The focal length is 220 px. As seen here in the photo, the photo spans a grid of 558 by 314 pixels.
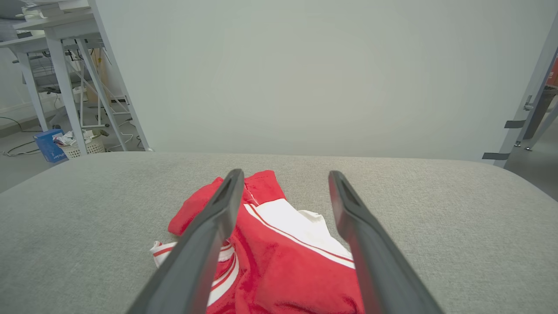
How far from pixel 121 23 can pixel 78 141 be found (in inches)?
31.07

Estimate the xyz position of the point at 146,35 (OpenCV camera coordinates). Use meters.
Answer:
(-0.400, -0.367, 0.635)

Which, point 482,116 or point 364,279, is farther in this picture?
point 482,116

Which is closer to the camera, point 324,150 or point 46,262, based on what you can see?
point 46,262

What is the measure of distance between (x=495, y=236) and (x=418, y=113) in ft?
1.291

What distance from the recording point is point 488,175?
37.4cm

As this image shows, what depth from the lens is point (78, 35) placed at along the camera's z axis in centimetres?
92.1

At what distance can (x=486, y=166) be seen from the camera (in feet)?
1.362

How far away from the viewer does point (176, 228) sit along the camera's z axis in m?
0.259

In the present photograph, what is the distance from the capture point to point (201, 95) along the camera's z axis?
2.262 ft

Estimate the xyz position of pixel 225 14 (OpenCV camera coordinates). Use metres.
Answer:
(-0.138, -0.371, 0.554)

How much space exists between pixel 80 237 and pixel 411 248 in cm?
42.7

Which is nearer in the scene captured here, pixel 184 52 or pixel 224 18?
pixel 224 18

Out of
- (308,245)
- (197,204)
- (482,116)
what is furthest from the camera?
(482,116)

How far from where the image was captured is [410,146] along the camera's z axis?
1.991 feet

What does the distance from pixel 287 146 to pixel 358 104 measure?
0.809 ft

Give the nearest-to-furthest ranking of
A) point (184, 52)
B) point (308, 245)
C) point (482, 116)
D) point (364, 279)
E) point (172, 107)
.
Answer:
point (364, 279)
point (308, 245)
point (482, 116)
point (184, 52)
point (172, 107)

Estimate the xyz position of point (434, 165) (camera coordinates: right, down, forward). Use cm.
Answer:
(30.4, 1.8, 41.1)

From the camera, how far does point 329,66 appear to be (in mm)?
555

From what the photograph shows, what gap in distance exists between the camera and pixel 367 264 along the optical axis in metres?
0.066

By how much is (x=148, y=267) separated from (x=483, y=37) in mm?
746

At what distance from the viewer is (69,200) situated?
0.364m

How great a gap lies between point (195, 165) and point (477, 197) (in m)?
0.493
